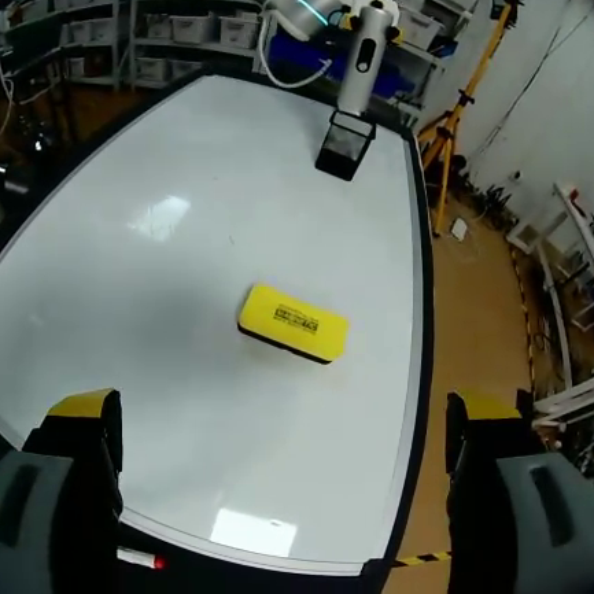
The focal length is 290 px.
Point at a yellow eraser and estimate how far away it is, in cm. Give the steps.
Location: (275, 318)
Edge pixels: (245, 305), (343, 344)
Size in pixels = √((343 - 245)² + (344 - 305)²) = 105 px
Actual size ≈ 10.9 cm
Depth = focal length × actual size / size in pixels = 290 × 10.9 / 105 = 30.1 cm
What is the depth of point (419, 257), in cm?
42.2
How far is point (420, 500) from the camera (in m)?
0.826
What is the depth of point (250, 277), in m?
0.338
